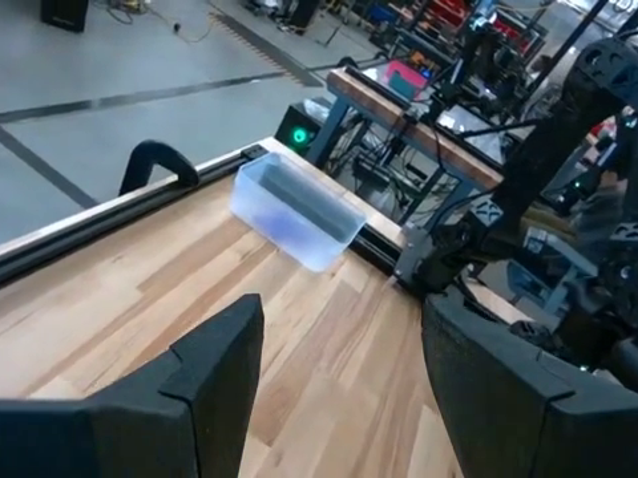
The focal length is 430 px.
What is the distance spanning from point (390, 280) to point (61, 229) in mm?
466

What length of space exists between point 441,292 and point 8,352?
0.566 metres

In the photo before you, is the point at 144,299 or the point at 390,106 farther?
the point at 390,106

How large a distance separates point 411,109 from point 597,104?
1227 mm

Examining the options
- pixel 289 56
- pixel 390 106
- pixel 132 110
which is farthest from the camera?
pixel 289 56

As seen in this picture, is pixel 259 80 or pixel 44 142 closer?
pixel 44 142

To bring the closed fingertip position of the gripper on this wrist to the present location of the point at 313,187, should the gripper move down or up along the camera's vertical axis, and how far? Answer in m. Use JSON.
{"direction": "up", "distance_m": 0.102}

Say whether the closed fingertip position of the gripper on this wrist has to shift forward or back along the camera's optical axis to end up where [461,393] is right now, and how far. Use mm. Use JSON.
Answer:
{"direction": "back", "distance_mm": 25}

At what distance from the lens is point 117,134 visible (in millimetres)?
2179

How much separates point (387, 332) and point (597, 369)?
243 mm

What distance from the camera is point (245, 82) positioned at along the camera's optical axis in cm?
362.3

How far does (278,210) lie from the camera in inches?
23.65

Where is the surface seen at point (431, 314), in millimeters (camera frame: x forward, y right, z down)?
(99, 25, 17)

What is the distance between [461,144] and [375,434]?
147.2 centimetres

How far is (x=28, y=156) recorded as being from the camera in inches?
68.74

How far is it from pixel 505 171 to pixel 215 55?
146.04 inches

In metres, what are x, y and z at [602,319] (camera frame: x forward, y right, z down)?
(0.465, 0.304, 0.086)

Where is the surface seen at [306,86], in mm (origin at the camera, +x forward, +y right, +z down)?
(4324, -131, -1527)

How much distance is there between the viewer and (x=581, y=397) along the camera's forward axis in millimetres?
61

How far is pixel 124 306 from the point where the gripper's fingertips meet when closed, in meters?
0.370

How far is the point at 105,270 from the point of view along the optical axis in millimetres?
438

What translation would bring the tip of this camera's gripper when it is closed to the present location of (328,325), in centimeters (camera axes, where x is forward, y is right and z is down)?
(43.6, 0.5, 9.0)

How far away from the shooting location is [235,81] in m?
3.556

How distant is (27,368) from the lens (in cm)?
33.1

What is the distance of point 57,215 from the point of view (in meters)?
1.583

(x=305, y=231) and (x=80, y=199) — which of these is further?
(x=80, y=199)

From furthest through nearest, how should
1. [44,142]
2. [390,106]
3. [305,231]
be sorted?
[44,142], [390,106], [305,231]
